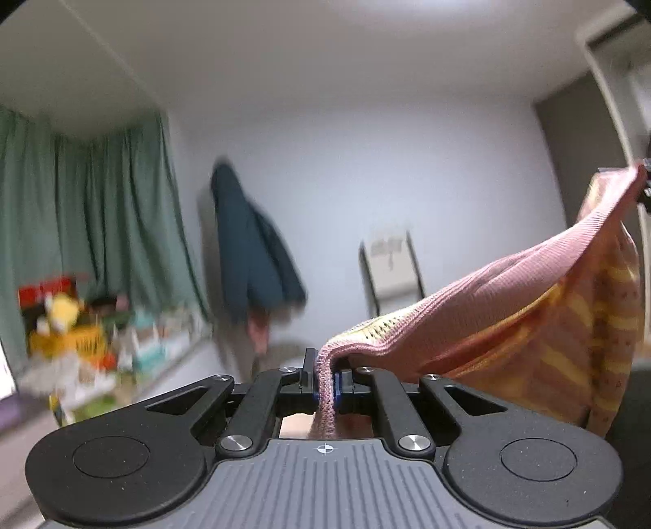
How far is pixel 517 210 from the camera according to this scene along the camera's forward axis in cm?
229.4

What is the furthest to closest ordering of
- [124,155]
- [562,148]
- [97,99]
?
[562,148]
[124,155]
[97,99]

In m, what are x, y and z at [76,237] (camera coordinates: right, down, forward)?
(-1.345, -0.213, 1.221)

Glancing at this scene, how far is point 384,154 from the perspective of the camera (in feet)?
7.04

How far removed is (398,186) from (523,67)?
152.3 cm

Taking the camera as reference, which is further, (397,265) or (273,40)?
(397,265)

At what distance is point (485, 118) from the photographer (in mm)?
2250

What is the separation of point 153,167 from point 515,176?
9.360 ft

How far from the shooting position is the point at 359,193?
6.992 ft

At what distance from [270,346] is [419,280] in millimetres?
1167

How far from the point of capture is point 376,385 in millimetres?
93

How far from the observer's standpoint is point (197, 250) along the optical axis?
5.518 ft

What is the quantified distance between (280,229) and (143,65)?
1.39 meters

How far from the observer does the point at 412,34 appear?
132.6 centimetres

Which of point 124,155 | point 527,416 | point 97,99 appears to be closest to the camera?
point 527,416

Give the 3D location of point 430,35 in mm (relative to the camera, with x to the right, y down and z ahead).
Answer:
(640, -1473, 1330)

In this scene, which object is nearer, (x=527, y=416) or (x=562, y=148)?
(x=527, y=416)

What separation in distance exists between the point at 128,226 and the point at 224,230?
548 mm

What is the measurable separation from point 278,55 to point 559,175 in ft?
8.60

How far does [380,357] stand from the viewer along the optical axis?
5.05 inches

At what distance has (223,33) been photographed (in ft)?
3.42

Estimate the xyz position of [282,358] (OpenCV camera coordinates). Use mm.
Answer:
(-295, 567, 2052)
